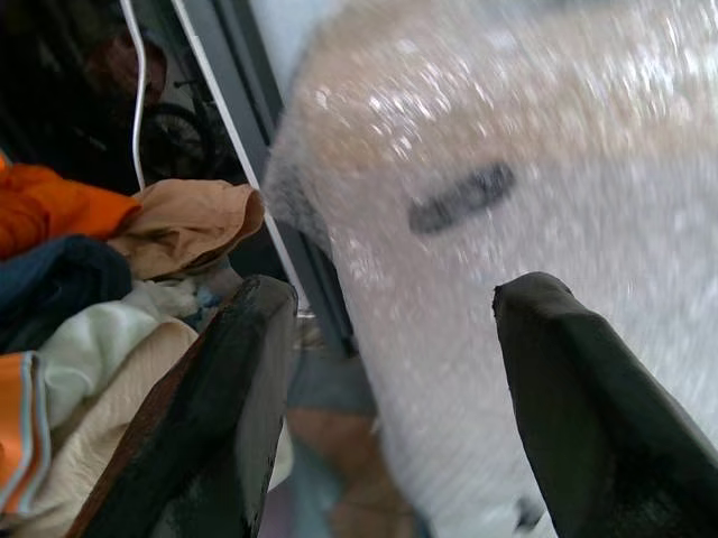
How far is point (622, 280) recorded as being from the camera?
199 millimetres

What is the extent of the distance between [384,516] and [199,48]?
94.3 cm

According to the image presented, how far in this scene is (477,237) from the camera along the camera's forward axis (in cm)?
21.7

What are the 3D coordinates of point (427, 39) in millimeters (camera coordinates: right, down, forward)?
(28, -94, 195)

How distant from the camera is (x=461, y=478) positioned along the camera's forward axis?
1.158 feet

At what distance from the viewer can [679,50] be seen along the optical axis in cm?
15.6

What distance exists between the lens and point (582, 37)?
0.166 meters

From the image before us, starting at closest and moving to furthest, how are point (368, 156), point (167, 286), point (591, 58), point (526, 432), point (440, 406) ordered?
point (526, 432)
point (591, 58)
point (368, 156)
point (440, 406)
point (167, 286)

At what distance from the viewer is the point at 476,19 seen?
0.184m

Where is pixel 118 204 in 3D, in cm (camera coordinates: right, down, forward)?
(-24.9, -5.9, 47.0)

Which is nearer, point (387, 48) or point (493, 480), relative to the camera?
point (387, 48)

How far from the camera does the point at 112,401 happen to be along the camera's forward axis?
29.9 centimetres

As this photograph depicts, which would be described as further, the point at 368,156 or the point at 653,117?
the point at 368,156

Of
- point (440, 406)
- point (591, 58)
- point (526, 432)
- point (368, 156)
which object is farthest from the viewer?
point (440, 406)

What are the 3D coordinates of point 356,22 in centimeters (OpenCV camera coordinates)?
(-0.2, -11.3, 21.8)

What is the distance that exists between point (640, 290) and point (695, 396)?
0.064 metres

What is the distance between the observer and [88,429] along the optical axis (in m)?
0.287

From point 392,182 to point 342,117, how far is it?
3.9cm

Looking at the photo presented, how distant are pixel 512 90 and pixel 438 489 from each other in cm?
32.7

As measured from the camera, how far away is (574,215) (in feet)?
0.636

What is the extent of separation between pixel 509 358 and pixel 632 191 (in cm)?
12.1

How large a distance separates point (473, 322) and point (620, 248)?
8.1cm

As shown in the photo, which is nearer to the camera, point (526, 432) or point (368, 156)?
point (526, 432)
